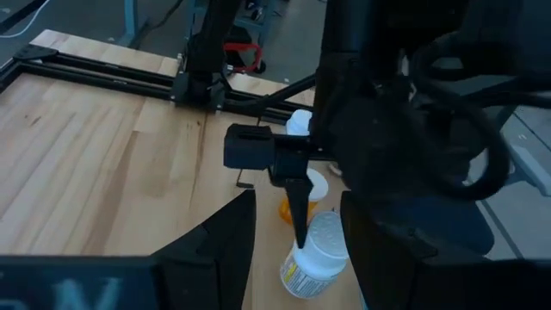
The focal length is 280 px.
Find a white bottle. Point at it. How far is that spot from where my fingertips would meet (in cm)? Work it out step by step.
Where the fingertips would meet: at (303, 206), depth ≈ 11.0 cm
White bottle: at (314, 263), depth ≈ 23.0 cm
Ahead = object depth - fingertip depth = 23.0 - 11.0 = 12.0 cm
Right of the fingertips ≈ 2.1 cm
Down from the fingertips ≈ 6.9 cm
Total distance = sqrt(ahead^2 + right^2 + down^2) = sqrt(12.0^2 + 2.1^2 + 6.9^2) = 14.0 cm
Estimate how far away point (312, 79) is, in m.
0.667
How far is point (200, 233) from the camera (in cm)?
6.9
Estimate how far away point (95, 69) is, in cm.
66.4
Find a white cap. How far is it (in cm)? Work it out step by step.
Position in the image: (320, 189)
Edge pixels: (316, 170), (319, 200)
Size in pixels = sqrt((319 - 316)^2 + (200 - 170)^2) = 30 px
Actual size ≈ 3.4 cm
Depth = focal length * actual size / size in pixels = 280 * 3.4 / 30 = 31.7 cm
